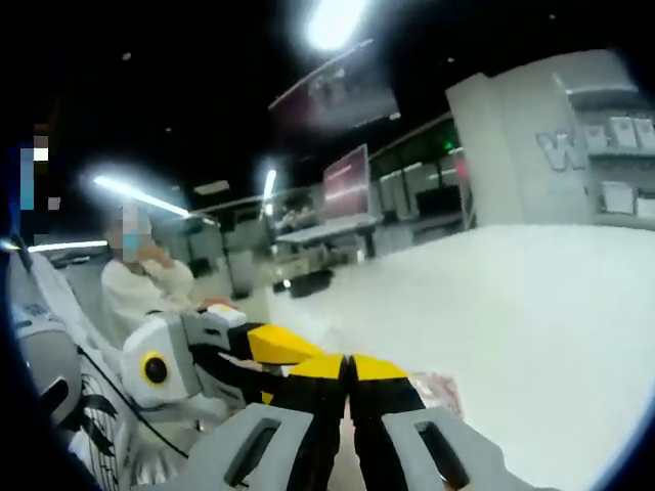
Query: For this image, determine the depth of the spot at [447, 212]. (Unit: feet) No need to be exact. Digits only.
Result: 9
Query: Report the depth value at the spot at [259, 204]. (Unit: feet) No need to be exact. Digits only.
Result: 13
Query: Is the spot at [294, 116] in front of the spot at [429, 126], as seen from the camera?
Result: Yep
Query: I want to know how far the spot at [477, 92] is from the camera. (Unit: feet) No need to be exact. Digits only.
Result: 6
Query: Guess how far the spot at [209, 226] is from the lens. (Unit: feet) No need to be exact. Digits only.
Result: 13
